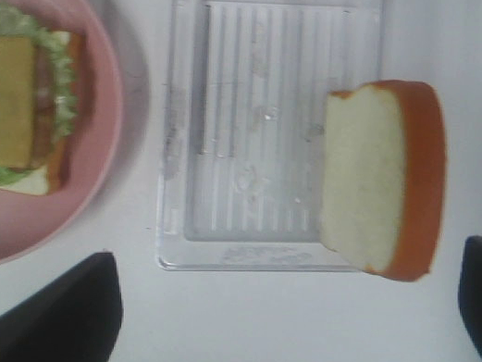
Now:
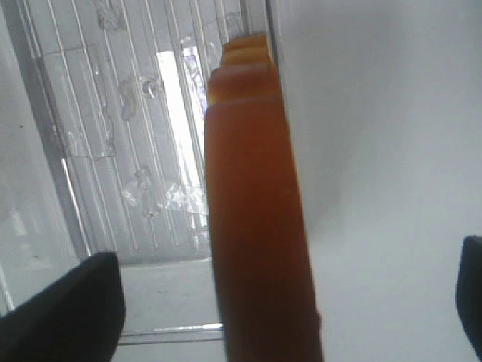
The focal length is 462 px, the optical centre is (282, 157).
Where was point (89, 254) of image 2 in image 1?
[194, 227]
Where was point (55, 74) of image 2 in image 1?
[211, 96]
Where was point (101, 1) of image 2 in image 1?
[255, 58]
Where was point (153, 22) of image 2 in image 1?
[283, 76]
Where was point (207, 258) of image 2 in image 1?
[281, 241]
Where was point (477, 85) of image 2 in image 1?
[471, 145]
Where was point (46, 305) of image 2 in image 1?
on the gripper
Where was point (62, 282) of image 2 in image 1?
on the gripper
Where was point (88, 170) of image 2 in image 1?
[213, 163]
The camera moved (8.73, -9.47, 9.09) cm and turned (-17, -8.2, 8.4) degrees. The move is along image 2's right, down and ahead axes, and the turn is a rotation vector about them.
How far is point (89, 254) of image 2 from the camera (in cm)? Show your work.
Same point in image 1: (194, 227)
Lens distortion: small
Without the rotation = (194, 227) rotated by (17, 8.2, -8.4) degrees = (262, 96)
Shift in x = 262 - 89 = 173 px
Pixels from centre = 262 - 282 = -20 px
Depth = (focal length * move right - pixels from centre * move ahead) / shift = (462 * 8.73 - (-20) * 9.09) / 173 = (4033.26 - (-181.8)) / 173 = 4215.06 / 173 = 24.4 cm
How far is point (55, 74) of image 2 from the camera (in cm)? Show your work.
Same point in image 1: (211, 96)
Lens distortion: small
Without the rotation = (211, 96) rotated by (17, 8.2, -8.4) degrees = (255, -44)
Shift in x = 255 - 55 = 200 px
Pixels from centre = 255 - 282 = -27 px
Depth = (focal length * move right - pixels from centre * move ahead) / shift = (462 * 8.73 - (-27) * 9.09) / 200 = (4033.26 - (-245.43)) / 200 = 4278.69 / 200 = 21.4 cm
